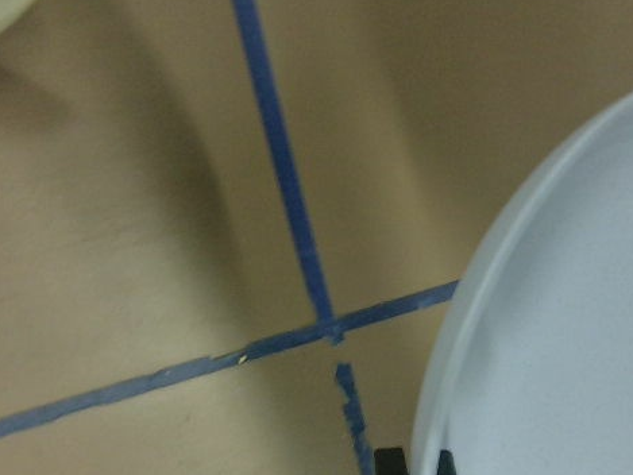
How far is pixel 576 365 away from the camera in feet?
0.64

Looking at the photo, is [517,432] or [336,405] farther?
[336,405]

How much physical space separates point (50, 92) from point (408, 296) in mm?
196

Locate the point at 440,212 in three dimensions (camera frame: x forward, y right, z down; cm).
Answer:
(32.2, 6.4, -1.3)

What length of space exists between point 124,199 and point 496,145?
0.18 metres

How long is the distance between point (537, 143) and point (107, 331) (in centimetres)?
23.8

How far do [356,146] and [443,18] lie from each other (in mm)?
72

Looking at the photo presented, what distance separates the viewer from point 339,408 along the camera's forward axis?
346mm

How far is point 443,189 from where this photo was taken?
1.046 feet

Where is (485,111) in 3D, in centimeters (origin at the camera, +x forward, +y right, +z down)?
(31.0, 8.4, -6.3)

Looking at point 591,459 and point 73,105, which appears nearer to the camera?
point 591,459

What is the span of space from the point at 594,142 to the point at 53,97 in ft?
0.74

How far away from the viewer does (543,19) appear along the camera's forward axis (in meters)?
0.30

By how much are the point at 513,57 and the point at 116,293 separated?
22.6 cm

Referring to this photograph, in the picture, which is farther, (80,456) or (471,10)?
(80,456)

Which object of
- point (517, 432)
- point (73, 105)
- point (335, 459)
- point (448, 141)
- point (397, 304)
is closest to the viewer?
point (517, 432)

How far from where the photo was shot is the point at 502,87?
30.8cm

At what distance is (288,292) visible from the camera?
1.062ft

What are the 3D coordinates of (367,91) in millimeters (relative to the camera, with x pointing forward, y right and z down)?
(301, 25, -70)

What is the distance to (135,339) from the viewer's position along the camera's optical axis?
32.1 centimetres

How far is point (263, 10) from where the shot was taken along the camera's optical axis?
0.29 metres

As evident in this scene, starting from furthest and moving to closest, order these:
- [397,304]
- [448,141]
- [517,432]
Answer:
[397,304] → [448,141] → [517,432]

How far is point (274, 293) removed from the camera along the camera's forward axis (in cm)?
32.3
